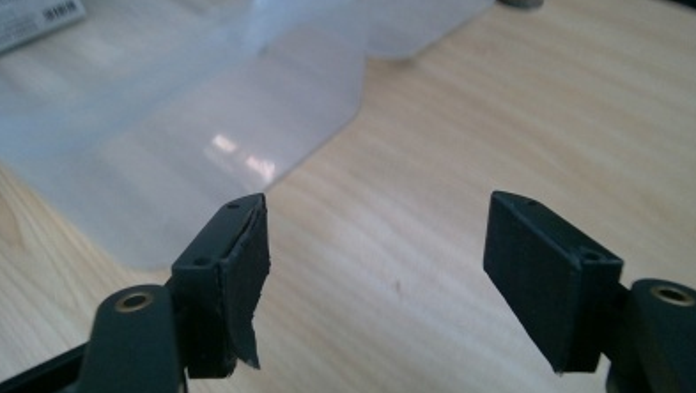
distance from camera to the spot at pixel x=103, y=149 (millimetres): 221
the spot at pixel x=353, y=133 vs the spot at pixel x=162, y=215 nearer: spot at pixel x=162, y=215
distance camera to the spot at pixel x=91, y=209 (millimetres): 199
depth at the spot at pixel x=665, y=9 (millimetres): 333
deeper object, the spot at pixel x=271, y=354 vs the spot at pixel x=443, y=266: spot at pixel x=443, y=266
